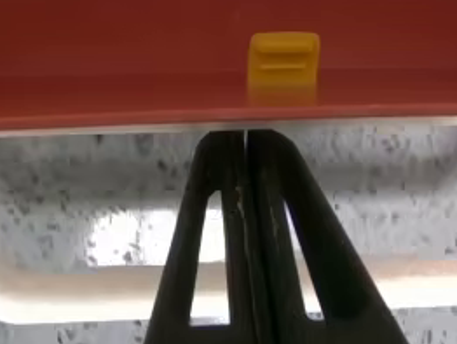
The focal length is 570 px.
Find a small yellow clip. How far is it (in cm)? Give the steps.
Pixel: (281, 49)
Opposite edges: (248, 61), (318, 61)
Span in the image = 318 - 248 = 70 px
Actual span ≈ 1.6 cm
Distance from the camera = focal length * actual span / span in the image = 570 * 1.6 / 70 = 13.0 cm
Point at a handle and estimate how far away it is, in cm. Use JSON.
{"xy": [25, 297], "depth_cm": 16.9}
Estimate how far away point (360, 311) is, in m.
0.084
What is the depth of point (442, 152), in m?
0.175
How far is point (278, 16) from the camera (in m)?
0.154
